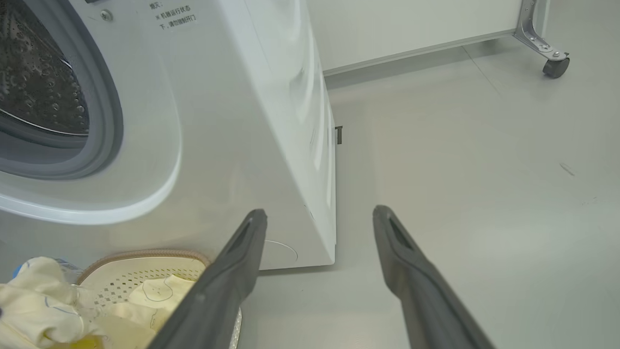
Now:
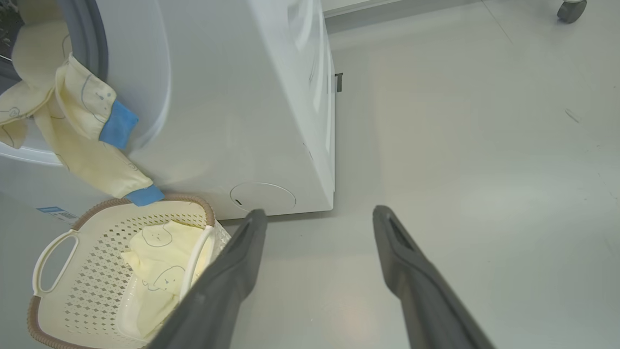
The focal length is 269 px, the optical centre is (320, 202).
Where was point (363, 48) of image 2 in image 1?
[361, 103]
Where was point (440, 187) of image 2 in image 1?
[441, 240]
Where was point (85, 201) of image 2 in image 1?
[89, 254]
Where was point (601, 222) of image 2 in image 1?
[606, 276]
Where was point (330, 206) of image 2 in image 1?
[332, 260]
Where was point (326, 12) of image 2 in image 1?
[326, 71]
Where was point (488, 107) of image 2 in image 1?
[483, 159]
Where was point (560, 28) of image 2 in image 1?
[546, 83]
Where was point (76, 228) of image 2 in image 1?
[77, 283]
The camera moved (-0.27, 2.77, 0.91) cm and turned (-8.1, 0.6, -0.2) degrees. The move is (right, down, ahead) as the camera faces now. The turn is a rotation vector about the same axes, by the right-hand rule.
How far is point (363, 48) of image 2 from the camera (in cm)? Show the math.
In image 1: (361, 103)
Lens distortion: small
With the camera's turn undone = (361, 103) rotated by (8.1, -0.6, 0.2) degrees = (361, 57)
Shift in y = 57 - 48 = 9 px, too small to triangulate
Depth ≈ 81.7 cm
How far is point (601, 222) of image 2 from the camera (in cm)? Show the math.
In image 1: (606, 276)
Lens distortion: too large to triangulate
Depth ≈ 41.7 cm
